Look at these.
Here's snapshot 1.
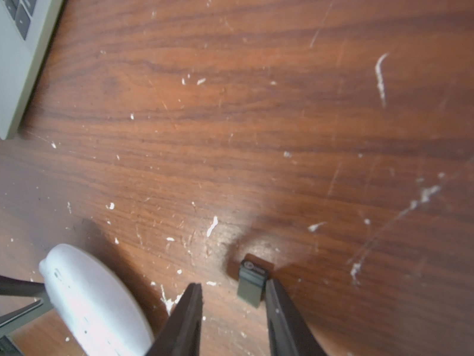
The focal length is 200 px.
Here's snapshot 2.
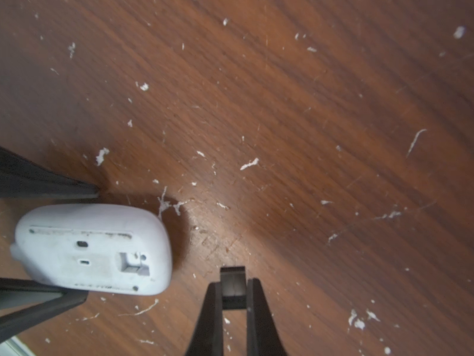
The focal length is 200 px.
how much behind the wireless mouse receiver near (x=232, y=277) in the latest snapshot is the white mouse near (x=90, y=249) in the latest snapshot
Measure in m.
0.034 metres
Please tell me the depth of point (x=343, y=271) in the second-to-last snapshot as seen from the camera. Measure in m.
0.083 metres
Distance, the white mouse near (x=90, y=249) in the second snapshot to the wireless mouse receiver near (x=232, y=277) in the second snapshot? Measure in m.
0.097 metres
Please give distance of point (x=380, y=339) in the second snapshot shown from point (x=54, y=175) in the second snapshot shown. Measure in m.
0.231 metres
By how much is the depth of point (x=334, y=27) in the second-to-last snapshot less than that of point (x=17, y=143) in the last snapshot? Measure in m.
0.077 metres
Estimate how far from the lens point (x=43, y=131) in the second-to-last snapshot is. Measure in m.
0.162 metres
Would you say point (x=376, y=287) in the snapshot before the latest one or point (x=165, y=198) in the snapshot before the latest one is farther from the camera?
point (x=165, y=198) in the snapshot before the latest one
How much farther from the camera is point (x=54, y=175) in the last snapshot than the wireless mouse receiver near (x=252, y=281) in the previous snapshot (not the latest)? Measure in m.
0.026 metres
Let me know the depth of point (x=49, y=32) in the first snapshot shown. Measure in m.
0.133 metres
